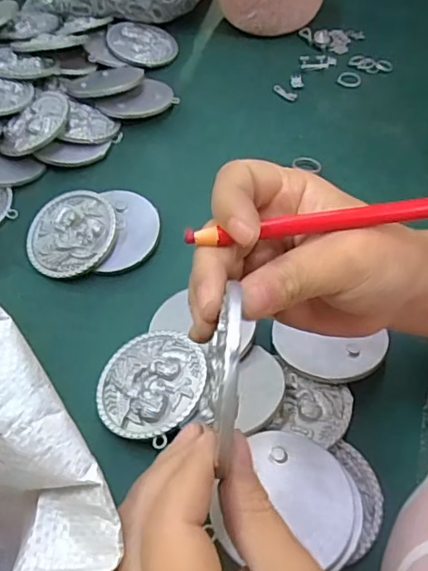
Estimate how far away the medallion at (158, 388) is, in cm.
34.1
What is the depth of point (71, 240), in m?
0.416
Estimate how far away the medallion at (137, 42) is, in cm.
57.7
